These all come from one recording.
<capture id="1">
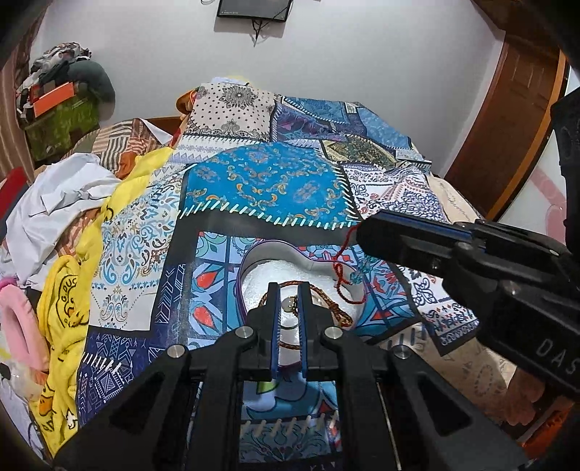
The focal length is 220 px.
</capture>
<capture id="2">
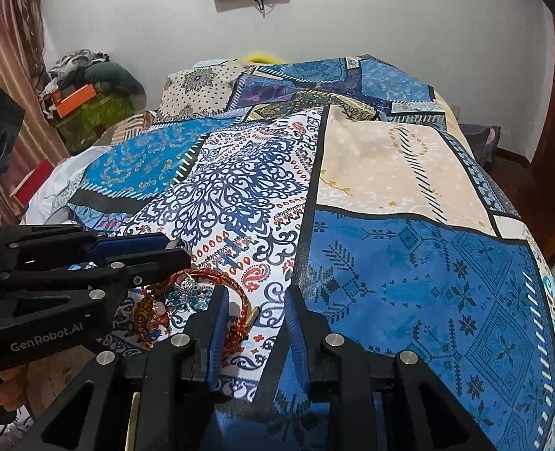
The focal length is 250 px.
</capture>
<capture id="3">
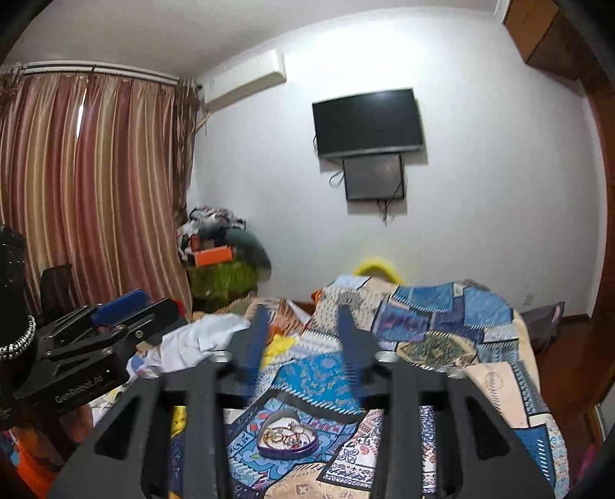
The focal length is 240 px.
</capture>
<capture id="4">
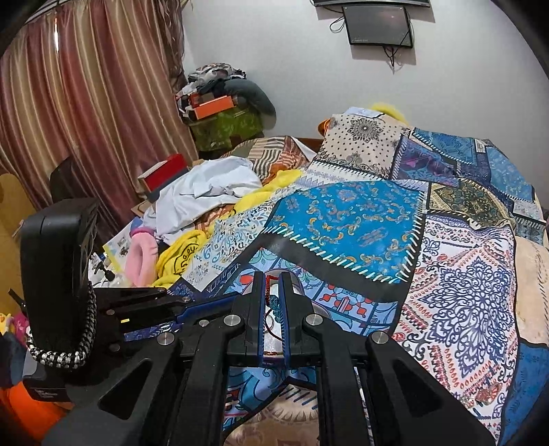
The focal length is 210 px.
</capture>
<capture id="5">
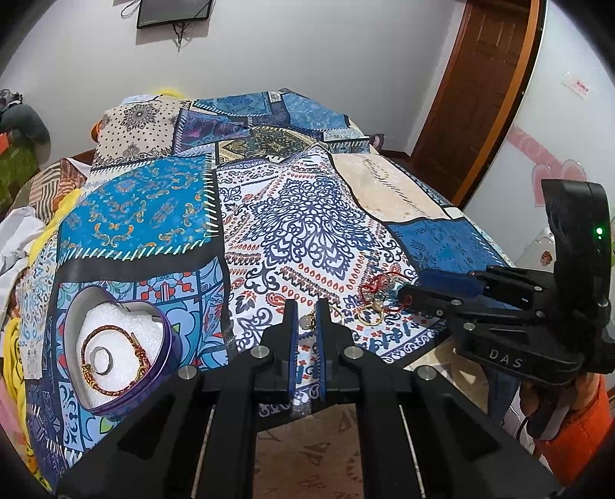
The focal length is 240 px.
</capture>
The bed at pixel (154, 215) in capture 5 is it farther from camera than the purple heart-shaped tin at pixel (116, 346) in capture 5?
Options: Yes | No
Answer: Yes
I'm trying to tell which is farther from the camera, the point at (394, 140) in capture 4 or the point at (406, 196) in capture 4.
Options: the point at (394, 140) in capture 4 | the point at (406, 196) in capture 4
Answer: the point at (394, 140) in capture 4
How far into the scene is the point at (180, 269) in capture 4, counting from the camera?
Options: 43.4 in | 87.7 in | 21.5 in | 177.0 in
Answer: 21.5 in
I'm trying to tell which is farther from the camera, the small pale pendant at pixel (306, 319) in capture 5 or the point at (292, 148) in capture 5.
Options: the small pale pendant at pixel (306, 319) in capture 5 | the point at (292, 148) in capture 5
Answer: the point at (292, 148) in capture 5
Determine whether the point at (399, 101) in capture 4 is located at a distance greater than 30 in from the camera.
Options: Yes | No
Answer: Yes
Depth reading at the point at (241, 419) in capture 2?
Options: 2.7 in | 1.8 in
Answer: 2.7 in
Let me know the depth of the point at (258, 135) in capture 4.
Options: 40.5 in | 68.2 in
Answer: 68.2 in
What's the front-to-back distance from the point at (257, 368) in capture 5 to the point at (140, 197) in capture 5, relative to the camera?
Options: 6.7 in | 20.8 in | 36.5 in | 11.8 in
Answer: 6.7 in
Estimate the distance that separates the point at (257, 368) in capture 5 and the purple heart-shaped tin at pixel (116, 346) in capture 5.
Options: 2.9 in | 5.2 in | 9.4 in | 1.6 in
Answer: 5.2 in
